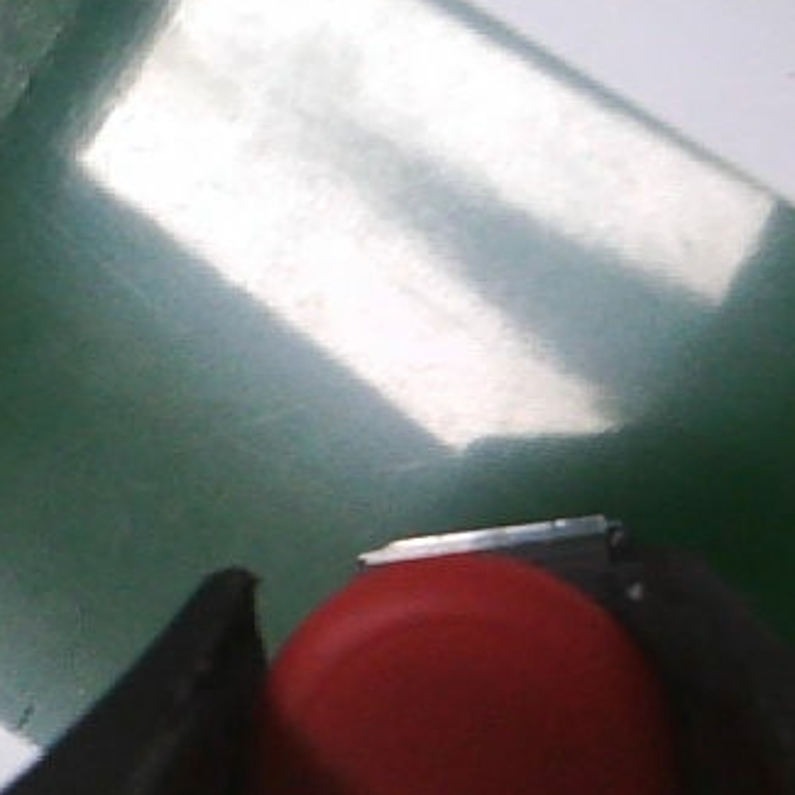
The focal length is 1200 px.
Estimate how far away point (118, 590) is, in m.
0.204
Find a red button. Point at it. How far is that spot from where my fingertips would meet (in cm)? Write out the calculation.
Where the fingertips would meet: at (471, 659), depth ~ 11.7 cm
Red button: at (465, 754), depth ~ 9.0 cm
Ahead = object depth - fingertip depth = 9.0 - 11.7 = -2.7 cm
Right of the fingertips ~ -0.1 cm
Down from the fingertips ~ 0.0 cm
Total distance = sqrt(ahead**2 + right**2 + down**2) = sqrt((-2.7)**2 + (-0.1)**2 + 0.0**2) = 2.7 cm
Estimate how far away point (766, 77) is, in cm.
27.3
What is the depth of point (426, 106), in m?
0.205
